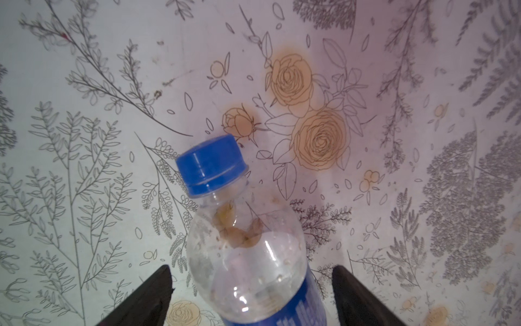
### If the blue POCARI SWEAT label at (x=302, y=311) were pushed directly away from the blue cap at (x=210, y=164), would it move to the right or left in the image?
[A] right
[B] left
A

### Is it wrong to say that the blue cap at (x=210, y=164) sits left of the blue POCARI SWEAT label at (x=302, y=311) from the camera's point of view?
[A] no
[B] yes
A

